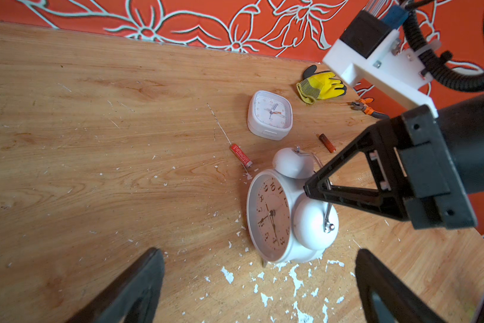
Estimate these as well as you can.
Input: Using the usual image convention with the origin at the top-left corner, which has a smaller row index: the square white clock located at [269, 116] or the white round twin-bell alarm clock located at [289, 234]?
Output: the square white clock
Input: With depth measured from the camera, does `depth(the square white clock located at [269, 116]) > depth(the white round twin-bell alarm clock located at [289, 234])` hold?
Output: yes
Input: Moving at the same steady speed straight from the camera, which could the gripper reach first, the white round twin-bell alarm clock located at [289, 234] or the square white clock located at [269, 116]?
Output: the white round twin-bell alarm clock
